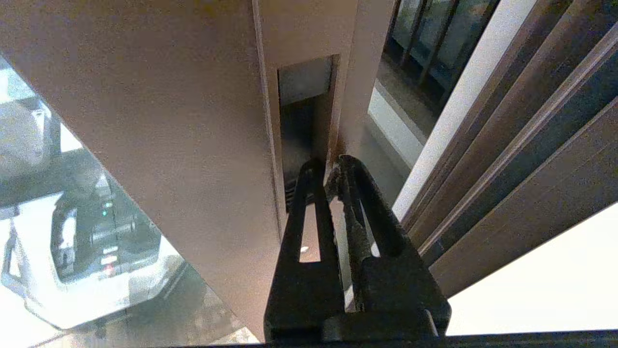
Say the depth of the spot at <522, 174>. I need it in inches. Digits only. 10.1
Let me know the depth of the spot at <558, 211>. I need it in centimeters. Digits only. 24.8
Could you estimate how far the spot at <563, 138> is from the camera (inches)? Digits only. 8.5
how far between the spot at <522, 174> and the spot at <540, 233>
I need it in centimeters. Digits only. 6.1
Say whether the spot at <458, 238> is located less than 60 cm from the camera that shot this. yes
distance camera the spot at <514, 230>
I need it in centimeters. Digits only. 29.4
